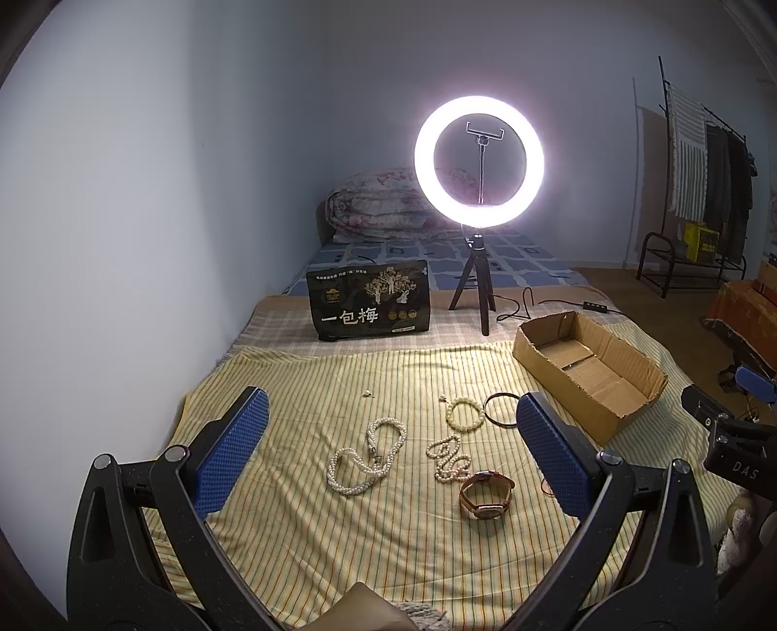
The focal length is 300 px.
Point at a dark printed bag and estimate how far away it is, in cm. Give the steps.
Position in the image: (360, 301)
Edge pixels: (311, 306), (428, 294)
Span in the image = sqrt((428 - 311)**2 + (306 - 294)**2) = 118 px
Physical span ~ 23.5 cm
Distance = focal length * physical span / span in the image = 300 * 23.5 / 118 = 59.7 cm
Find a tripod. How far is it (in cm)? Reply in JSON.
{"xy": [479, 257], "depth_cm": 59.1}
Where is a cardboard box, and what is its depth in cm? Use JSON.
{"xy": [597, 375], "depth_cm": 43.0}
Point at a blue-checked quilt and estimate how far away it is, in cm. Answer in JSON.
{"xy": [519, 261], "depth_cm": 105.0}
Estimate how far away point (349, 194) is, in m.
1.24
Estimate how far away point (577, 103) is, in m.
1.35
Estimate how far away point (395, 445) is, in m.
0.36
